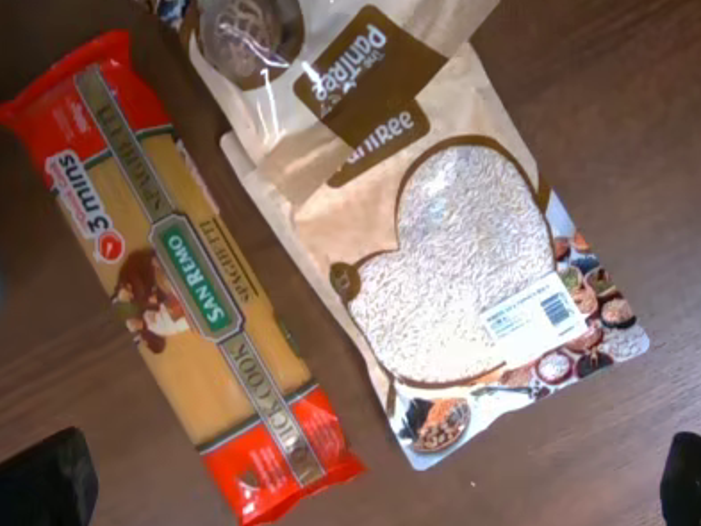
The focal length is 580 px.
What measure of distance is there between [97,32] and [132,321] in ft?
0.624

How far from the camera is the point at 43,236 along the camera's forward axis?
1.298ft

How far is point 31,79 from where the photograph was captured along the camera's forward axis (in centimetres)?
39.0

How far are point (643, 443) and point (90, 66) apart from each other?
15.72 inches

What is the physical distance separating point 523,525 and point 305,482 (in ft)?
0.447

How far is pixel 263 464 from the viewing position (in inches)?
13.51

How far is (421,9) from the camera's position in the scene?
32.0cm

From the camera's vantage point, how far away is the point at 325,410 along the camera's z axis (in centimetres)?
35.5

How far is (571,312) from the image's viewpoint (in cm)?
32.0

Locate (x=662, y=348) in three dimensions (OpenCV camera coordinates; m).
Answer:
(0.184, 0.050, 0.331)

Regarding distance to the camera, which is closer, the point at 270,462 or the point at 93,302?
the point at 270,462

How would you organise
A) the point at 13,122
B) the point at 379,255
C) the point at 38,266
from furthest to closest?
the point at 38,266
the point at 13,122
the point at 379,255

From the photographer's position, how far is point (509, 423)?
34.9 cm

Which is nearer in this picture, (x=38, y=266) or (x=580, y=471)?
(x=580, y=471)

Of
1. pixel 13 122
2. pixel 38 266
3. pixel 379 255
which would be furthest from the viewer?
pixel 38 266

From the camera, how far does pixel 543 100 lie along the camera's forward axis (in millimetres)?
334

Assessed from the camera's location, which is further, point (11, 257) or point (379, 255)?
point (11, 257)

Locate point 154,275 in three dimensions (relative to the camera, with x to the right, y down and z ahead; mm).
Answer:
(-115, 7, 347)

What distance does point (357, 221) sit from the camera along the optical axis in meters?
0.339

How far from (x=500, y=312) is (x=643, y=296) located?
87mm

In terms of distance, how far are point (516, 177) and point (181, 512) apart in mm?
305

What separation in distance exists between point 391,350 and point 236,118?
160 mm

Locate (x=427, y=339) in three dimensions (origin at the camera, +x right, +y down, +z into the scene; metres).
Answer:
(0.044, 0.044, 0.332)
